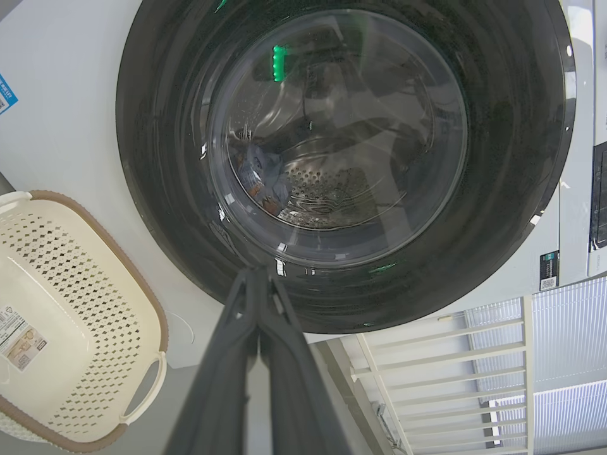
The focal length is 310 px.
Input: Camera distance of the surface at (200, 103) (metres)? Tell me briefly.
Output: 0.322 metres.
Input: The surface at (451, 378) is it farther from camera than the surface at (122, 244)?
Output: Yes
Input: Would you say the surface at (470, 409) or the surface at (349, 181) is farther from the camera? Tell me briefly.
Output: That's the surface at (470, 409).
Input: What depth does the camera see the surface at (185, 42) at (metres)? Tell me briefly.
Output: 0.275 metres from the camera.
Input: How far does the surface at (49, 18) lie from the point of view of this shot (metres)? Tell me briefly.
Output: 0.274 metres or so.
